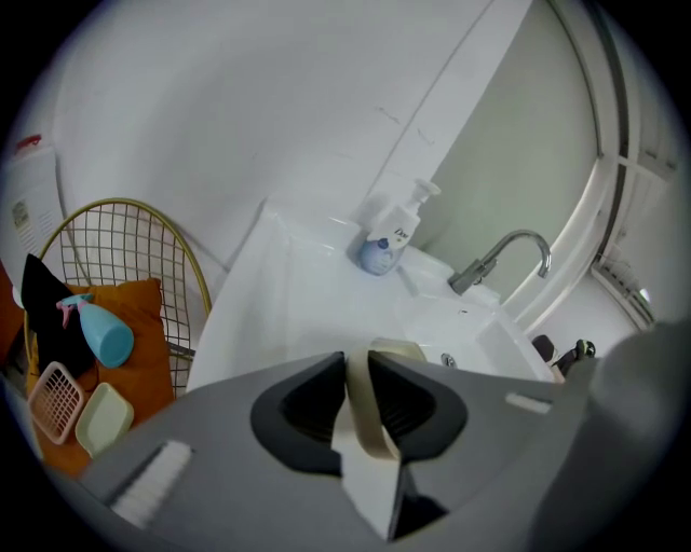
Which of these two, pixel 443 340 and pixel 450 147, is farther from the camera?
pixel 443 340

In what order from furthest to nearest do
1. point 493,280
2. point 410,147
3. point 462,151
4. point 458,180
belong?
point 493,280 → point 458,180 → point 462,151 → point 410,147

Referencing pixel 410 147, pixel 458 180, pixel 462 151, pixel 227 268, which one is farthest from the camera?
pixel 458 180

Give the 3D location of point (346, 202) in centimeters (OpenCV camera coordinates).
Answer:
(-0.4, -12.9, 27.4)

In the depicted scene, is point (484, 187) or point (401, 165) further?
point (484, 187)

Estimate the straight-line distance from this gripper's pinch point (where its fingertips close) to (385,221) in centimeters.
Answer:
19.5

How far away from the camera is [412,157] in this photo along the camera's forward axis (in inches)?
9.37

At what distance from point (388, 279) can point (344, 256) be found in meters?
0.090

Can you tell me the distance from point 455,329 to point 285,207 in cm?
53.0

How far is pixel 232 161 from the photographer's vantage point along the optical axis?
19.4 cm

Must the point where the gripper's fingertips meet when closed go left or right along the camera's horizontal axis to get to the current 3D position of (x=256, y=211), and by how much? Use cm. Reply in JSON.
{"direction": "left", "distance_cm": 17.0}

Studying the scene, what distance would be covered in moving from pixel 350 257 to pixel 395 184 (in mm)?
157

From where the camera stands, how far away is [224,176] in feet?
0.669

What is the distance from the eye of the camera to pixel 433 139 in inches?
8.59

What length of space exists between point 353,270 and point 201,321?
40.0cm

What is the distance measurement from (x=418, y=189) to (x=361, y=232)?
0.119 m

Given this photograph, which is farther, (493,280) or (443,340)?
(493,280)

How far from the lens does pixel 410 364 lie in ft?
0.267

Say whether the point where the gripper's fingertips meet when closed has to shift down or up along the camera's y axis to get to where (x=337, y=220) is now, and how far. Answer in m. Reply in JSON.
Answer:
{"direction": "up", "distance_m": 0.146}

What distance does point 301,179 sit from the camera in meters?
0.238

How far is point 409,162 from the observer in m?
0.243

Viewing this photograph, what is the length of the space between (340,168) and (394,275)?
0.710 feet

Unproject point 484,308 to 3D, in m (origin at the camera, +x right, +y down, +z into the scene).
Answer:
(0.462, 0.118, 0.452)

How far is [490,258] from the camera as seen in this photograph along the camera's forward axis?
1.146ft

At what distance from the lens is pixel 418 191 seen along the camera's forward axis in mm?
209

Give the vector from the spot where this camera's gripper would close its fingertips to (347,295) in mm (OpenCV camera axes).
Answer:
(-9, -26, 96)

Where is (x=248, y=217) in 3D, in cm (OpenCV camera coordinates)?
(-17.8, -10.3, 25.6)
